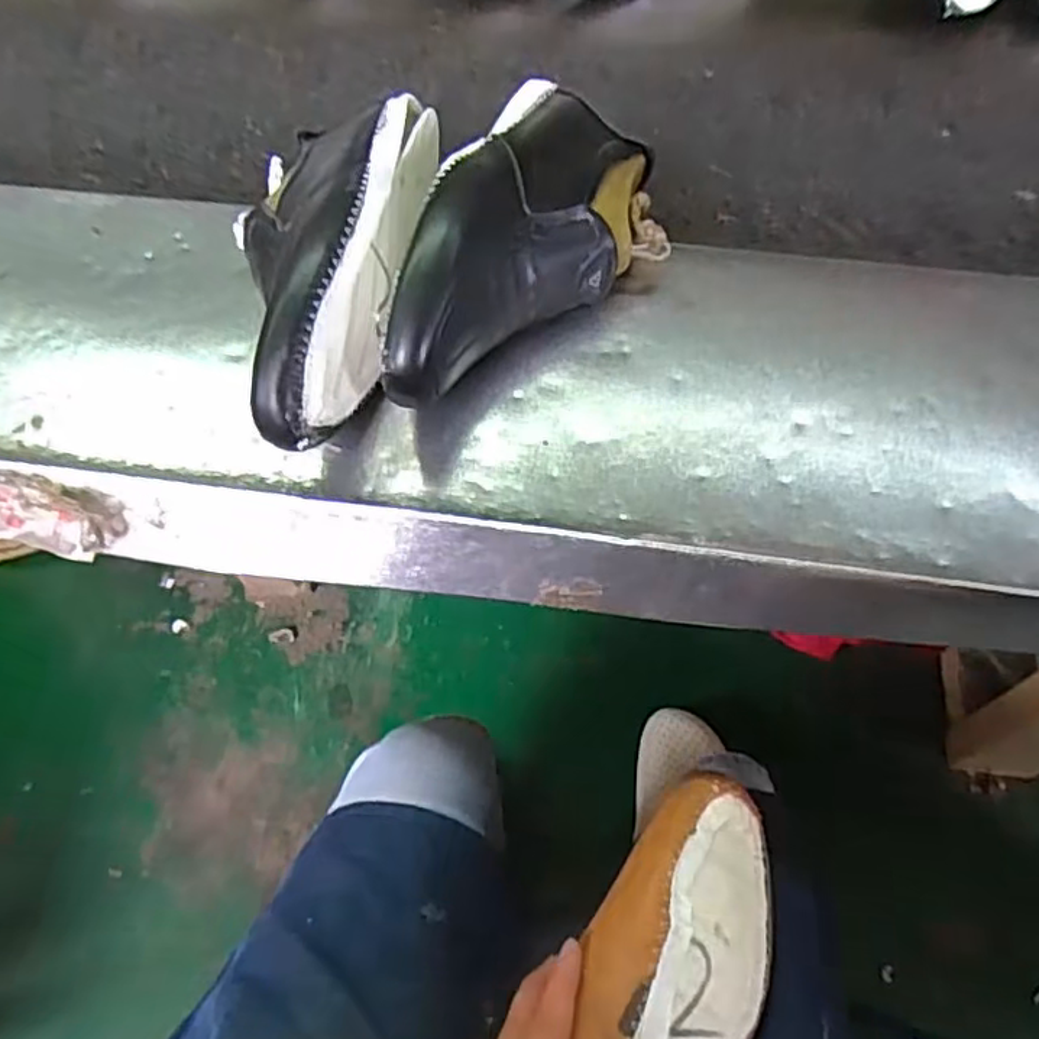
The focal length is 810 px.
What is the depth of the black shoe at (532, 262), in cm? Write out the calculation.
Edge pixels: (605, 121), (397, 405)
Real span across the line of sight ≈ 19.6 cm
Apparent span = √((605 - 397)² + (405 - 121)²) = 352 px
Depth = focal length × real span / apparent span = 810 × 19.6 / 352 = 45.1 cm
